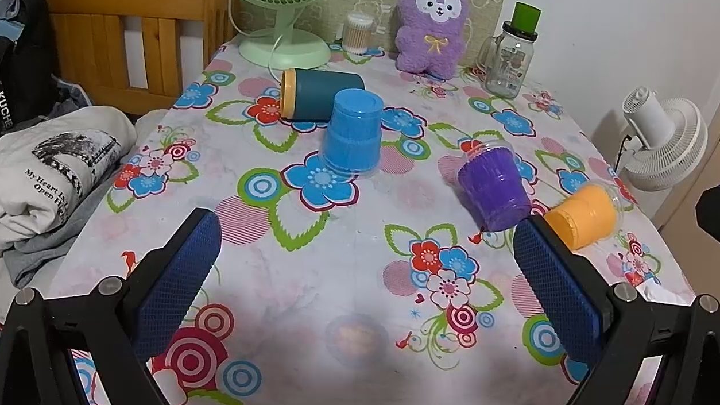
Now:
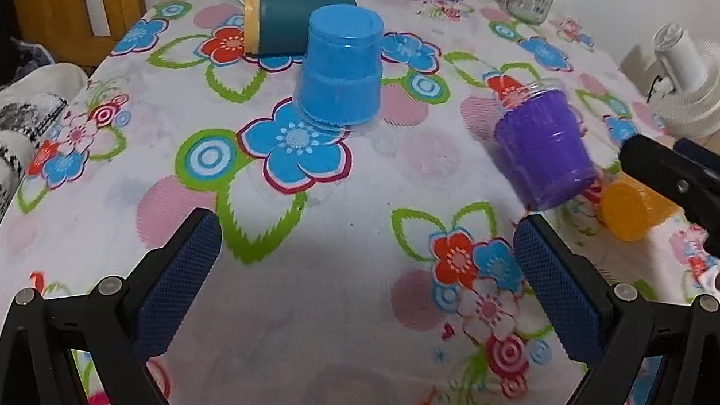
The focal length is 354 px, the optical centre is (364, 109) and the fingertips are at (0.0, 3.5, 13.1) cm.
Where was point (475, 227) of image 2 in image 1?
[441, 238]
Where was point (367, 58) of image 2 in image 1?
[371, 126]
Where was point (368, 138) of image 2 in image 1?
[371, 180]
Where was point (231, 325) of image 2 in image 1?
[278, 287]
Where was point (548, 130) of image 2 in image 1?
[493, 175]
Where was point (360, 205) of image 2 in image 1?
[364, 221]
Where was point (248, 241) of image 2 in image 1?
[291, 237]
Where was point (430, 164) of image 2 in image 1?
[413, 199]
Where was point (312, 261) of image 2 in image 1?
[331, 252]
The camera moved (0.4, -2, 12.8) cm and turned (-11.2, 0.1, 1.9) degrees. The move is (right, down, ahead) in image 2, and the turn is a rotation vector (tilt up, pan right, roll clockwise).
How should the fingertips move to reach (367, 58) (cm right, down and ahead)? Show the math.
In image 1: (371, 126)
Lens distortion: small
With the camera's turn undone = (371, 126) rotated by (11.2, -0.1, -1.9) degrees = (370, 56)
Shift in x = 370 - 367 = 3 px, too small to triangulate
Depth ≈ 24.5 cm
Right of the camera = (x - centre x) * depth / focal length = (367 - 364) * 24.5 / 354 = 0.2 cm
Down from the camera = (y - centre y) * depth / focal length = (58 - 109) * 24.5 / 354 = -3.5 cm
From the fingertips = (right, down, depth) - fingertips = (0.2, -3.5, 24.5) - (0.0, 3.5, 13.1) = (0.2, -7.0, 11.4) cm
Between the fingers? no
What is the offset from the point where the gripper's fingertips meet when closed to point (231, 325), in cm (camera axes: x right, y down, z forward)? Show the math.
In image 1: (278, 287)
Lens distortion: too large to triangulate
Depth ≈ 15.2 cm
Right of the camera ≈ -7.0 cm
Down from the camera ≈ 11.4 cm
From the fingertips = (right, down, depth) - fingertips = (-7.0, 11.4, 15.2) - (0.0, 3.5, 13.1) = (-7.0, 7.9, 2.1) cm
Between the fingers? no
